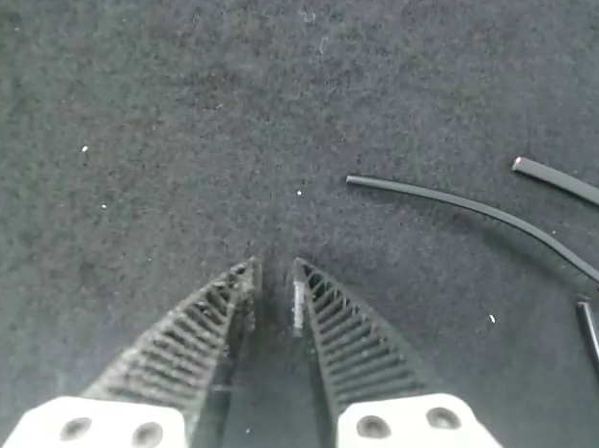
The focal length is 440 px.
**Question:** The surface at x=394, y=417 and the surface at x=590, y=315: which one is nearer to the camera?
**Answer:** The surface at x=394, y=417 sits closer.

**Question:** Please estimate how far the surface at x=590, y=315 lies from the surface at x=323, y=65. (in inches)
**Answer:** About 4.7 inches.

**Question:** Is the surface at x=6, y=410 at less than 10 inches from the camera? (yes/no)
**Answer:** Yes.

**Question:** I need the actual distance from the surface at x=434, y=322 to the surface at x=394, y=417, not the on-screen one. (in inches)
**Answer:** That's roughly 2.7 inches.

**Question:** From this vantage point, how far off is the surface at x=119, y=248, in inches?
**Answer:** Approximately 5.1 inches.

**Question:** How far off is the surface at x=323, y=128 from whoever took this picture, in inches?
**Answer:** About 5.5 inches.

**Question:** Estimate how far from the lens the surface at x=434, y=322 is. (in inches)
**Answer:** That's 5.6 inches.

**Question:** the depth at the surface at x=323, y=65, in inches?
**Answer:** It's about 5.5 inches away.

